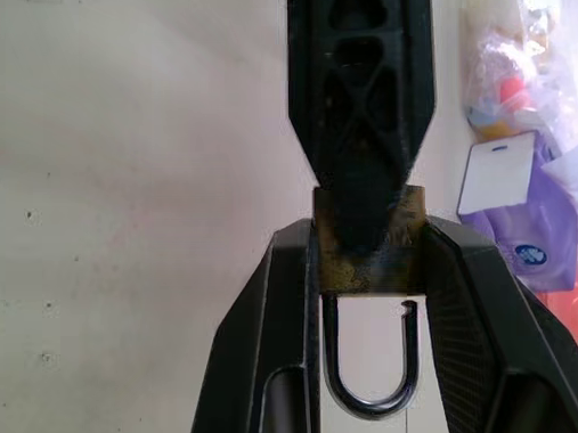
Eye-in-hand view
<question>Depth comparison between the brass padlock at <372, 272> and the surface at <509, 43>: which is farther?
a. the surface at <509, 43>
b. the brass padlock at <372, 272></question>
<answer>a.</answer>
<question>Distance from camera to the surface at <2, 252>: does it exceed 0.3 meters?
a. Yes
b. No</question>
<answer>b.</answer>
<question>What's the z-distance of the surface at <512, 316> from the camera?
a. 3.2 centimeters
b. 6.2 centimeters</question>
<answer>b.</answer>
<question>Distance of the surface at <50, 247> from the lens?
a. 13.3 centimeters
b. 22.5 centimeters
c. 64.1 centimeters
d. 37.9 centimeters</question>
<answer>a.</answer>
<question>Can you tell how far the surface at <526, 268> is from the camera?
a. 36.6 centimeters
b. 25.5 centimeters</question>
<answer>a.</answer>
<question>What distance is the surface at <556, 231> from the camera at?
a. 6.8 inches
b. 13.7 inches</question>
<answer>b.</answer>
